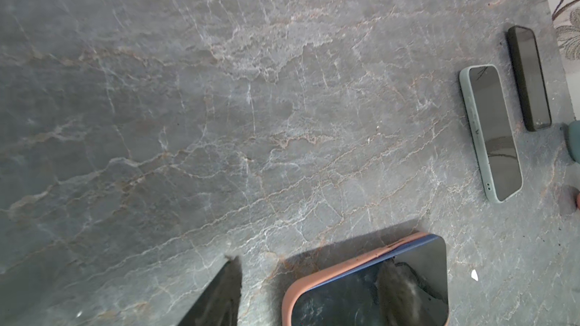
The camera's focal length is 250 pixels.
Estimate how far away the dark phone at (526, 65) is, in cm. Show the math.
Actual size ≈ 14.8 cm
Edges: (518, 25), (540, 128)
Size in the image = √((540 − 518)² + (128 − 25)²) = 105 px
Distance = focal length × actual size / size in the image = 250 × 14.8 / 105 = 35.2 cm
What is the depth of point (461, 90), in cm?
29.1
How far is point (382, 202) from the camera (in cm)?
20.7
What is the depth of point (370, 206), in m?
0.20
